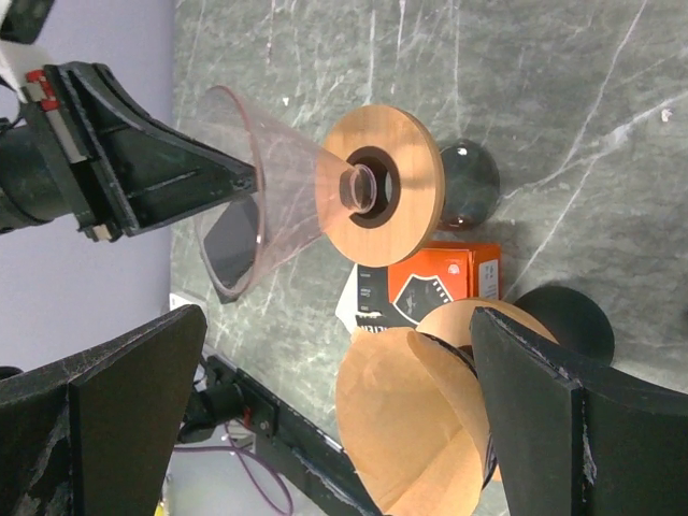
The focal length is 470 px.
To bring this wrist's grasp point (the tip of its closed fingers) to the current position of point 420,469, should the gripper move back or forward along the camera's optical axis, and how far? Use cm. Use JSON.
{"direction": "forward", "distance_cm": 12.7}

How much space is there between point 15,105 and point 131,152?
23.05 inches

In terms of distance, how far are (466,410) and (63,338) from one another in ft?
2.768

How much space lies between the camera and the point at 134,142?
0.896 ft

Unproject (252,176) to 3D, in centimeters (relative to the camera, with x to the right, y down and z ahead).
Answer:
(-5.7, -5.1, 29.2)

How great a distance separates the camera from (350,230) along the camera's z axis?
0.368 metres

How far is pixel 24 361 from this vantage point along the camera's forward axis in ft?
2.647

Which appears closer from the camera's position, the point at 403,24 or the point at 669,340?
the point at 669,340

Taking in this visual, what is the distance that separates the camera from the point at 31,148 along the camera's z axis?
0.262 metres

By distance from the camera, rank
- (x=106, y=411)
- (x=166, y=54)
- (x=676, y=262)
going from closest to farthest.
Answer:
(x=106, y=411), (x=676, y=262), (x=166, y=54)

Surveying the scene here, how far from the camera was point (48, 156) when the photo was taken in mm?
253

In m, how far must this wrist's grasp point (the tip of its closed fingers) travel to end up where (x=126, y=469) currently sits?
0.072

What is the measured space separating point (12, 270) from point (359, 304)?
61.1 centimetres

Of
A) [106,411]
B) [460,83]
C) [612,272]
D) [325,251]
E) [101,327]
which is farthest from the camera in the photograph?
[101,327]

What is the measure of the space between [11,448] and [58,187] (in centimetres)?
24.1

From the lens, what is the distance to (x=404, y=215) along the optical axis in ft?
1.080

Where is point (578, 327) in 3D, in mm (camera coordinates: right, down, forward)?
(189, 56, 369)

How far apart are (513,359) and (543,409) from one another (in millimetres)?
18

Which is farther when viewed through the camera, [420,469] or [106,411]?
[420,469]

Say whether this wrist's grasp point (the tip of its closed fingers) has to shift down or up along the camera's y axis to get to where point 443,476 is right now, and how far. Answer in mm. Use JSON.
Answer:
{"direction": "down", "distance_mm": 103}

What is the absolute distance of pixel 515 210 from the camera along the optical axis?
0.418 meters

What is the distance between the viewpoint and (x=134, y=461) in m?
0.104

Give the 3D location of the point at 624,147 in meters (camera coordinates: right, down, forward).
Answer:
(0.216, -0.085, 0.351)

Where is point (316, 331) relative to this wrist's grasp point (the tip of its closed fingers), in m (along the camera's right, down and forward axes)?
(-0.035, 0.082, 0.487)

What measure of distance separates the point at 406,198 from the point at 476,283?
0.398 ft

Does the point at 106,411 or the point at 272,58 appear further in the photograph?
the point at 272,58

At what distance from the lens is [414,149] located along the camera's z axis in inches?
12.46
